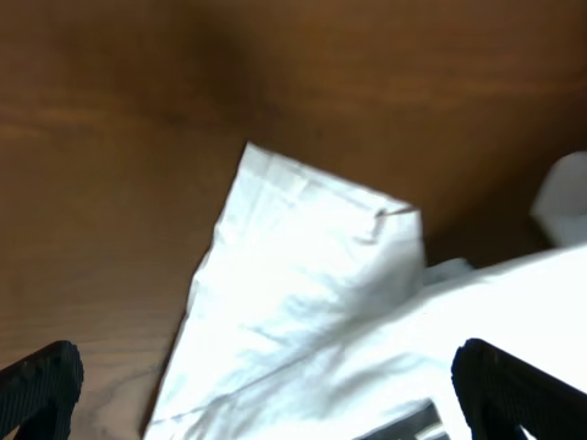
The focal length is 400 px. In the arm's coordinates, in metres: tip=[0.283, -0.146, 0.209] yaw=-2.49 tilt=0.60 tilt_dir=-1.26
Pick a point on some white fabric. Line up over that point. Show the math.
White fabric: at (319, 341)
Spot straight below the gripper: (205, 292)
Gap right in the picture ≈ 0.094 m
Gap up in the picture ≈ -0.040 m
Picture right, in the arm's axes = (cos(yaw), sin(yaw)) = (cos(-2.49), sin(-2.49)) = (-0.795, -0.606)
Picture up, in the arm's axes = (-sin(yaw), cos(yaw)) = (0.606, -0.795)
Move = gap right × picture right + gap up × picture up = 0.094 × (-0.795, -0.606) + (-0.040) × (0.606, -0.795) = (-0.099, -0.025) m
Target = tip + move = (0.283, -0.146) + (-0.099, -0.025) = (0.184, -0.171) m
Distance to move = √((-0.099)² + (-0.025)²) = 0.102 m
Already lined up (within 0.02 m)? 0.102 ≥ 0.02, so no
